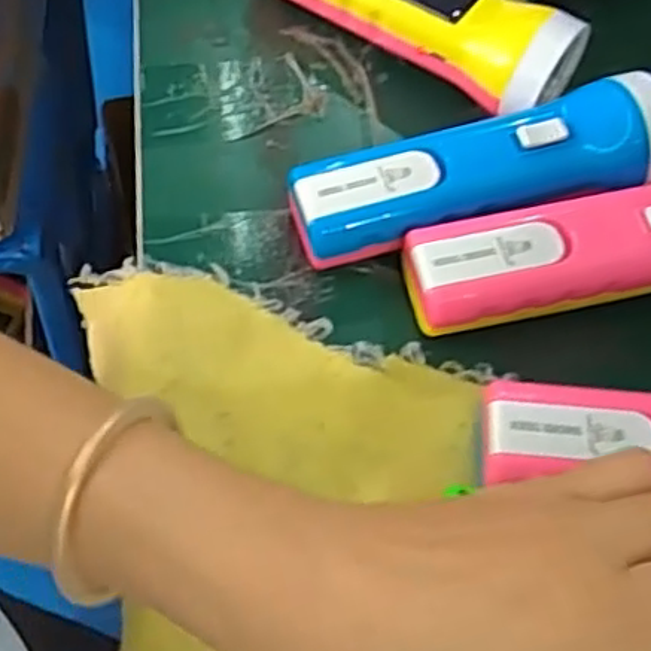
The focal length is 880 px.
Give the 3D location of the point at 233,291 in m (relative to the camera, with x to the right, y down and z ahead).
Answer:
(-0.039, -0.014, 0.367)

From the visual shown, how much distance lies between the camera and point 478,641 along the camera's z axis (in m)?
0.210

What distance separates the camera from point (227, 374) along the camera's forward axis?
351 millimetres

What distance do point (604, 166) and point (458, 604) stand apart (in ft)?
0.727

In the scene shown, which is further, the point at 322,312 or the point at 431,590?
the point at 322,312

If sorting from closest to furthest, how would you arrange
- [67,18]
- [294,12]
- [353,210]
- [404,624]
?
1. [404,624]
2. [353,210]
3. [294,12]
4. [67,18]

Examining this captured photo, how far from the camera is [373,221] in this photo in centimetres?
35.8

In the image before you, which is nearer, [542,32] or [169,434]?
[169,434]

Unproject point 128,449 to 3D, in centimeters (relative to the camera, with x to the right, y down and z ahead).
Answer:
(-5.5, 3.5, 24.7)

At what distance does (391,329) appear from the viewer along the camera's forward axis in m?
0.367

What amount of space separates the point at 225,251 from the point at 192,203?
29 mm

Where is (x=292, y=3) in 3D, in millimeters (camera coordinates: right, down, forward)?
(-17, -164, 438)

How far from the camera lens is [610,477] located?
25.1cm

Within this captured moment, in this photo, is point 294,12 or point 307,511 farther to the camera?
point 294,12

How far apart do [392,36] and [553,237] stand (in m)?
0.132

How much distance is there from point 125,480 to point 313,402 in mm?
120

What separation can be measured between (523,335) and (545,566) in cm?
16.6

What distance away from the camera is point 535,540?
0.227 m

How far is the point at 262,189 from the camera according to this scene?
391 millimetres

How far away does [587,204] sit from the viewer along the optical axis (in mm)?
363

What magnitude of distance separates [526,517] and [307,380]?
13.4cm

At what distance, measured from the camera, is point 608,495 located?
24.7 centimetres

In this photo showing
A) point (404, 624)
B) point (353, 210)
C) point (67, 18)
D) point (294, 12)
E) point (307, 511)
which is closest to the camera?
point (404, 624)
